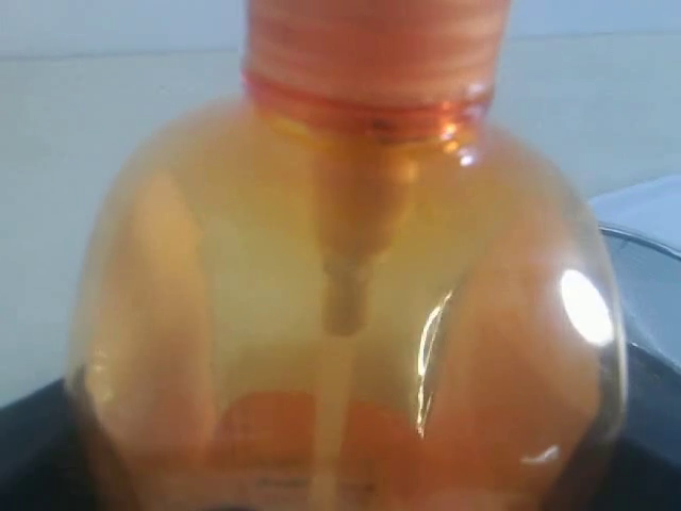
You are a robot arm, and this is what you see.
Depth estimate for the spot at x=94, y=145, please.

Roughly 37.2 centimeters.

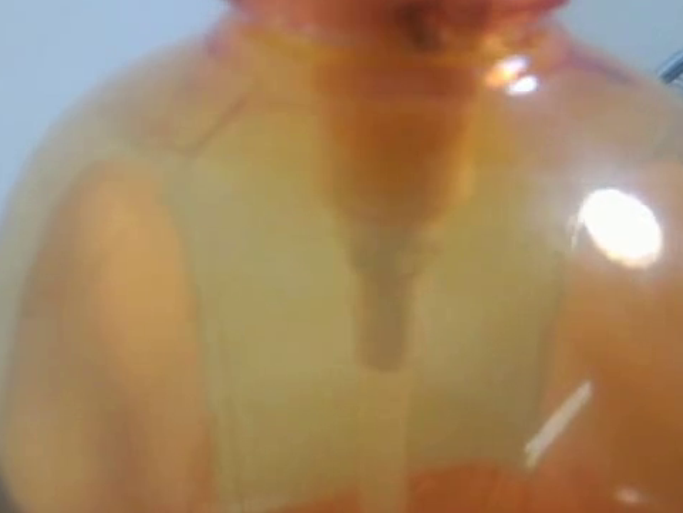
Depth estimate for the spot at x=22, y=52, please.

Roughly 40.8 centimeters.

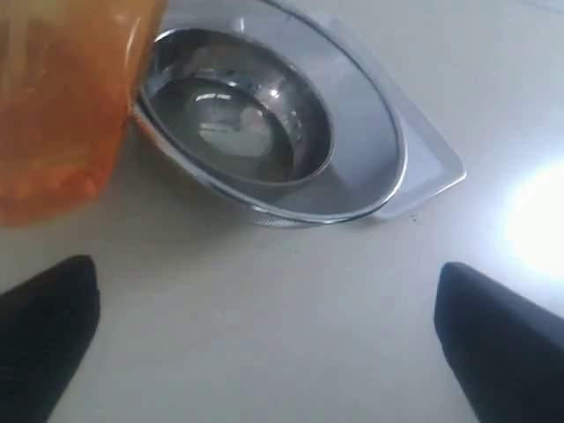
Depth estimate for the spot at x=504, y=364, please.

Roughly 8.5 centimeters.

